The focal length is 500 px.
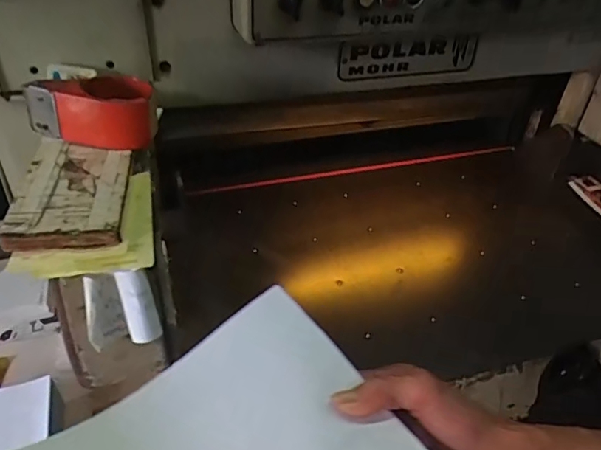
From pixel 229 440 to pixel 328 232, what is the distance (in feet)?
2.37

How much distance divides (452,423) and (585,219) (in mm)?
833

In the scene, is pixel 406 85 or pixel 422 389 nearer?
pixel 422 389

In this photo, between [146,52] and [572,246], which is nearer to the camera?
[146,52]

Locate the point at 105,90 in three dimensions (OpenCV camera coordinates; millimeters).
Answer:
(-241, -167, 616)

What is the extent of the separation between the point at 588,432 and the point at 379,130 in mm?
844

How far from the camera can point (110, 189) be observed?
52.4 centimetres

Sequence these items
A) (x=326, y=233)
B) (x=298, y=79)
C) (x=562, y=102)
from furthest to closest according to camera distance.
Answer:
(x=562, y=102) → (x=326, y=233) → (x=298, y=79)

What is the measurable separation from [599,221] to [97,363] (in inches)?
37.67

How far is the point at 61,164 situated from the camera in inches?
21.77

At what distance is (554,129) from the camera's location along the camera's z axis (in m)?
1.08

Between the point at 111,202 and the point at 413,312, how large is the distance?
0.60 metres

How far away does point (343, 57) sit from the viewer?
0.81 m

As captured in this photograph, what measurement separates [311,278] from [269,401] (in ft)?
1.95

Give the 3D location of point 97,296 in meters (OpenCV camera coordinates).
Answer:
(-0.195, 0.069, 0.479)

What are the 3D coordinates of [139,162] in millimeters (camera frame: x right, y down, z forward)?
(-196, -76, 607)

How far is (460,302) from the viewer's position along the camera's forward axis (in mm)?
890

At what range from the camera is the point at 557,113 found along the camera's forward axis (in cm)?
119.2

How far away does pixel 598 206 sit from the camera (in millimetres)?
1062

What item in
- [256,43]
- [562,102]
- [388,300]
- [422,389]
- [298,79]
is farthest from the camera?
[562,102]

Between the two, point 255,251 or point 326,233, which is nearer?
point 255,251

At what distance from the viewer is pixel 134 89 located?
60.9 cm

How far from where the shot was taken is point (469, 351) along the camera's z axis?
94.6 centimetres
